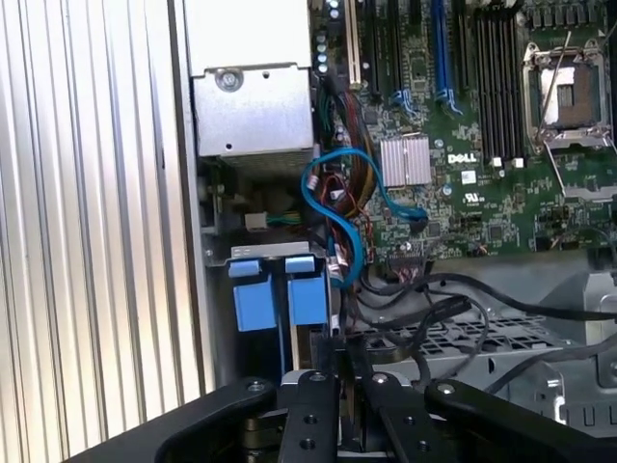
(1) How much distance separates the camera from the spot at pixel 393,231 in centimetres?
Solution: ~35.5 centimeters
(2) Estimate the camera's range to the spot at pixel 383,21. (Unit: centimetres)
Solution: ~34.3 centimeters
(3) Quick one: depth of the spot at pixel 473,225 in centimetres?
Solution: ~35.8 centimeters
